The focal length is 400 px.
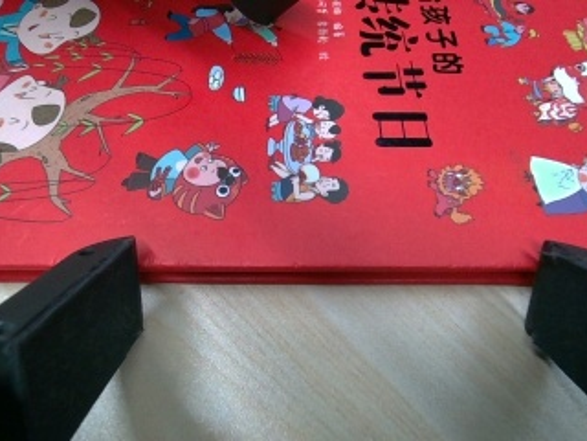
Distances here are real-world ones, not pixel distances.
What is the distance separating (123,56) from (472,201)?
0.108 m

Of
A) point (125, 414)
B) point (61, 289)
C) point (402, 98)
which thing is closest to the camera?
point (61, 289)

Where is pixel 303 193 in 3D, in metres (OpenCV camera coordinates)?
(0.002, -0.006, 0.093)

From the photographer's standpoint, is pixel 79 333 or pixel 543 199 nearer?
pixel 79 333

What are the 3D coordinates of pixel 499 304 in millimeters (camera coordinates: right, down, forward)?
(45, 18, 87)

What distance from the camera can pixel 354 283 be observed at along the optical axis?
8.8 centimetres

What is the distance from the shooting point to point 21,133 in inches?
4.15

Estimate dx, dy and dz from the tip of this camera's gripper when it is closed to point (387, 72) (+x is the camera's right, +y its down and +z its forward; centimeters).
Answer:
(1.8, -4.9, 0.1)

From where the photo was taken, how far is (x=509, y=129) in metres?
0.104

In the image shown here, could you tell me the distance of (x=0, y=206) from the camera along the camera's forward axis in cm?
9.3

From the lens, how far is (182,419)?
92 millimetres

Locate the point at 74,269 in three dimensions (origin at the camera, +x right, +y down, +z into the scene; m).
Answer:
(-0.037, 0.008, 0.068)

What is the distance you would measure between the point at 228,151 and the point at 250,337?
0.046m

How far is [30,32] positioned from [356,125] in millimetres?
118

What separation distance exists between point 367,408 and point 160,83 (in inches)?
3.98

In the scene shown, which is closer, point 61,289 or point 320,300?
point 61,289

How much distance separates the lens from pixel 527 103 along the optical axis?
4.26 inches

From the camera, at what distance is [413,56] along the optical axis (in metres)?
0.118

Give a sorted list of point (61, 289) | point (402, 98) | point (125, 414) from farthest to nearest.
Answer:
1. point (402, 98)
2. point (125, 414)
3. point (61, 289)

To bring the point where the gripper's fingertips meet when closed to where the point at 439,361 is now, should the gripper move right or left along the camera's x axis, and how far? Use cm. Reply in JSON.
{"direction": "right", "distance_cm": 2.7}

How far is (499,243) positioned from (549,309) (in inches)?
0.67

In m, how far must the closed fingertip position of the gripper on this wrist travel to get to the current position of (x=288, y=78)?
0.048

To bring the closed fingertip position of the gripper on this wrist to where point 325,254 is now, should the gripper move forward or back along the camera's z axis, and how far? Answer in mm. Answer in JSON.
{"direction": "back", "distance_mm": 27}

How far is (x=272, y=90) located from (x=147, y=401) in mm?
84

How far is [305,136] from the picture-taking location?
0.101 m

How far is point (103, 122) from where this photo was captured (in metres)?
0.104

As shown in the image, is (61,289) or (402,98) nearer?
(61,289)
